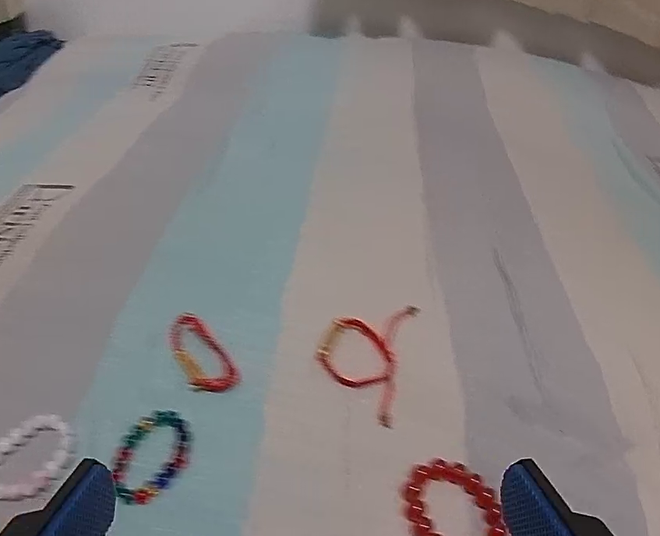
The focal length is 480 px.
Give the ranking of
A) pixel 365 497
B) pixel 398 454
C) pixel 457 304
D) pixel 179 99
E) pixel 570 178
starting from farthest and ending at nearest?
pixel 179 99
pixel 570 178
pixel 457 304
pixel 398 454
pixel 365 497

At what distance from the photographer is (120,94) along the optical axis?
2.807 feet

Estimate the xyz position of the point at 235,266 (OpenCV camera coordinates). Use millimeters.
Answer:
(-91, -3, 460)

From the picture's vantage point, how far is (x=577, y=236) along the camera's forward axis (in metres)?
0.540

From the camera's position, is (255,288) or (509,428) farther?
(255,288)

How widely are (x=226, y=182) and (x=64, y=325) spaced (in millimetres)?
277

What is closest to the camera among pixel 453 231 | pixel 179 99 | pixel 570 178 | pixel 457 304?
pixel 457 304

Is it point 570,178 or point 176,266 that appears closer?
point 176,266

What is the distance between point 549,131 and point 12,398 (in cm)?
87.8

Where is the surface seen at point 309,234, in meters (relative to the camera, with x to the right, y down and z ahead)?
(-0.021, -0.036, 0.505)

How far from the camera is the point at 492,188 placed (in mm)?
611

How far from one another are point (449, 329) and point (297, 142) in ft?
1.287

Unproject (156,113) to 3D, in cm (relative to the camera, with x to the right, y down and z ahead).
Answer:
(-30.0, -28.0, 77.8)

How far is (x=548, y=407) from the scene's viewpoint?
342mm

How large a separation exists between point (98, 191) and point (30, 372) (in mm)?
306

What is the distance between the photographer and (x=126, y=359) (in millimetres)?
361

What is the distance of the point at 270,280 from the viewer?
44.4 cm

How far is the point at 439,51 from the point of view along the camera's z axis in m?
1.007

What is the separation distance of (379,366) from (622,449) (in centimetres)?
21.4

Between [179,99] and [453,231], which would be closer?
[453,231]

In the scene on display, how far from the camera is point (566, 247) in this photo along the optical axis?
0.518 metres

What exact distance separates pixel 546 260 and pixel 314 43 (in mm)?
773

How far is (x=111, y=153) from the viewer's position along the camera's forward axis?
66.7 cm
